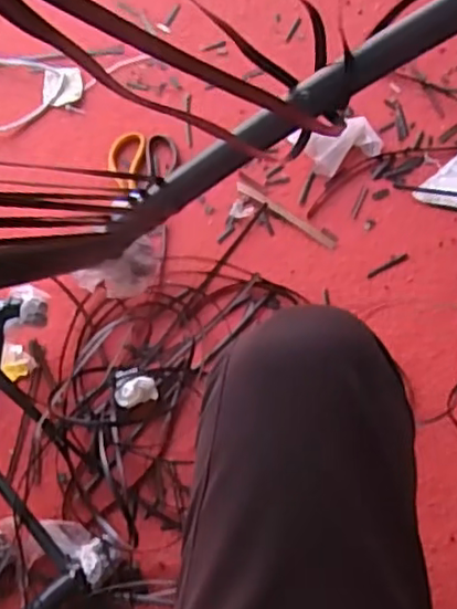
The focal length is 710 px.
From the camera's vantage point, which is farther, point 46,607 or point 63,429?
point 63,429

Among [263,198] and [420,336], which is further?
[263,198]

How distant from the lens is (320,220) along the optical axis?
42.29 inches

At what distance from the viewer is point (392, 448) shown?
0.498 meters

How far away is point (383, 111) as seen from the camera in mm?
1160

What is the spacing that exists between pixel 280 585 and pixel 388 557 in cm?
7.7

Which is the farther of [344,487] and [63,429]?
[63,429]

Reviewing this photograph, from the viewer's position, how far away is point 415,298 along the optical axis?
101.3 centimetres

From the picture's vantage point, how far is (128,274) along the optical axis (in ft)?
1.860

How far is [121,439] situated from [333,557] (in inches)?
20.78

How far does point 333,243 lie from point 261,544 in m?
0.661

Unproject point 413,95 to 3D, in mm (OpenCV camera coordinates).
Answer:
(303, -341, 1175)

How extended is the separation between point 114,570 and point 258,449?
447 mm

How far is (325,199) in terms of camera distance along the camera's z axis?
1090 millimetres

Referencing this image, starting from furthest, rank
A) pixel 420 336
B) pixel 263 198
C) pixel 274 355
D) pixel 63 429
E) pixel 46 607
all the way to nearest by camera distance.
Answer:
pixel 263 198 > pixel 420 336 > pixel 63 429 > pixel 46 607 > pixel 274 355

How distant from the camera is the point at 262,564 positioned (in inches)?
17.83

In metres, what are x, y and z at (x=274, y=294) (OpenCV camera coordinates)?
(0.065, -0.014, 1.007)

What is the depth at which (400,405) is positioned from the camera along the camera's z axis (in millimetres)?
529

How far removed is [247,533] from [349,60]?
309mm

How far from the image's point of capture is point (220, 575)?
1.508ft

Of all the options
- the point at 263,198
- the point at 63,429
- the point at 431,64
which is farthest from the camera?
the point at 431,64

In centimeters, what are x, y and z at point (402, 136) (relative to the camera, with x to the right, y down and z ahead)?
(27.8, -26.8, 114.4)

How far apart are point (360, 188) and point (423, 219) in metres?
0.106
